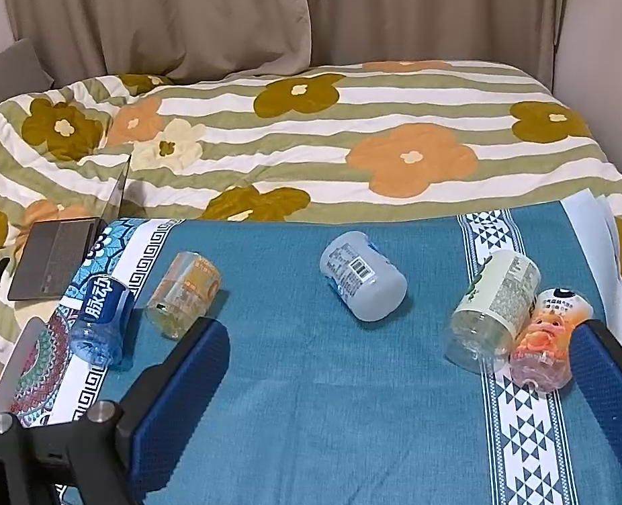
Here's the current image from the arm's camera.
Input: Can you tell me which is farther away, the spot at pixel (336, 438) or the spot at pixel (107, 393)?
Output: the spot at pixel (107, 393)
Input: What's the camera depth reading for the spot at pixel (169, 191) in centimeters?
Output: around 98.4 cm
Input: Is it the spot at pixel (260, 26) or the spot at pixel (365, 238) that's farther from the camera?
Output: the spot at pixel (260, 26)
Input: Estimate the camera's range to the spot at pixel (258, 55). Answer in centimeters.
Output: around 140.4 cm
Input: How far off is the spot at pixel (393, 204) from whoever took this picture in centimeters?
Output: around 81.6 cm
